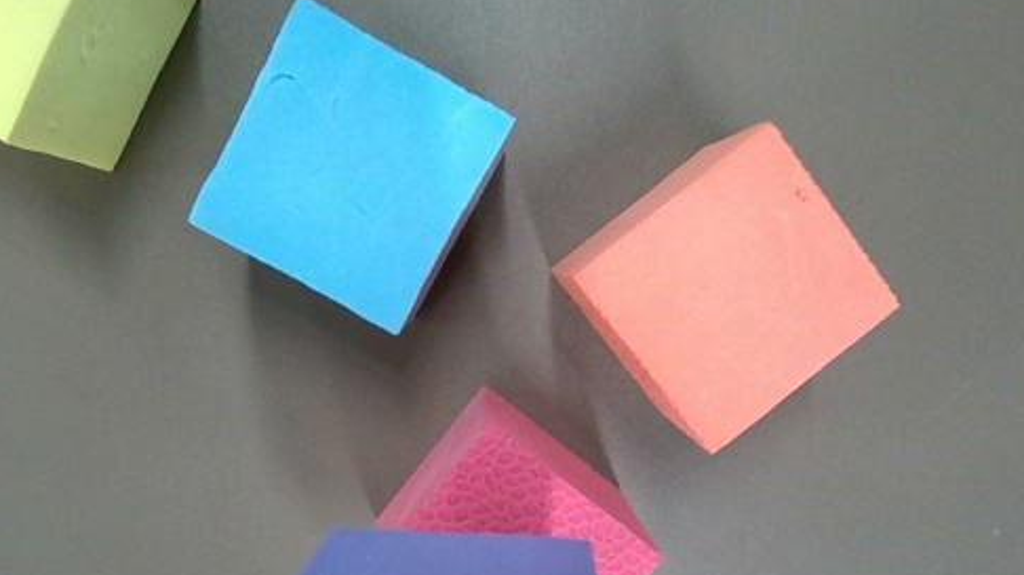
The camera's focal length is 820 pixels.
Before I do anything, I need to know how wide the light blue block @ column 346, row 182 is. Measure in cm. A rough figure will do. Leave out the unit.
6
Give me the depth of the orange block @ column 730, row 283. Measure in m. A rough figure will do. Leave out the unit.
0.21
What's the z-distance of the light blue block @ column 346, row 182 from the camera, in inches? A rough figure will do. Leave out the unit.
8
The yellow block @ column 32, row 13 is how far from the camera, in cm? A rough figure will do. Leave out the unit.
19
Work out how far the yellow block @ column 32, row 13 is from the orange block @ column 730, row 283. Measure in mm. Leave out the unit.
179
